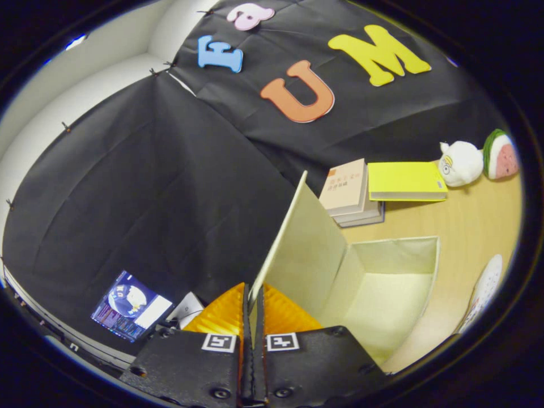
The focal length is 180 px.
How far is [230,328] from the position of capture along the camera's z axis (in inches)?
2.86

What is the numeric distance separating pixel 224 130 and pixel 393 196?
86.6 centimetres

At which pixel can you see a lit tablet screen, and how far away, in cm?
(130,306), 46.8 cm

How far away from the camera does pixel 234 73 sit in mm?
681

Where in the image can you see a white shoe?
(483, 292)

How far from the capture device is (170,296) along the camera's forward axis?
72.3 cm

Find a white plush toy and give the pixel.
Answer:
(460,164)

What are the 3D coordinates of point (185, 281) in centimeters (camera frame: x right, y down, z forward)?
(-43.0, 45.6, 77.2)

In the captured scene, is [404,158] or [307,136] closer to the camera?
[404,158]

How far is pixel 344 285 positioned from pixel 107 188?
1.012 metres

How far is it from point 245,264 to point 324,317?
2.272 ft

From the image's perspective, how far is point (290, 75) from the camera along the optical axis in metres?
0.604

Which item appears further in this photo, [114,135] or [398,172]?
[114,135]

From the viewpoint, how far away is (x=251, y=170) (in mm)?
934

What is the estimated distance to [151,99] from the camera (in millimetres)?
703

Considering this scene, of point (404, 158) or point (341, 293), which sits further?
point (404, 158)

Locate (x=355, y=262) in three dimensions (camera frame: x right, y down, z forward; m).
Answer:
(0.188, 0.146, 0.356)

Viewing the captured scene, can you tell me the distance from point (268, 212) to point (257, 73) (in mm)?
822

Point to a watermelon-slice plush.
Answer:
(502,154)

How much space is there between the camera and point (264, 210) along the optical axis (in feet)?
3.106

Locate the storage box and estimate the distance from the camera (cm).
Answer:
[384, 294], 31.8 cm

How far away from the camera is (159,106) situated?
73.2cm

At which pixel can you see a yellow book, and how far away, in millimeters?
(407, 181), 457 millimeters
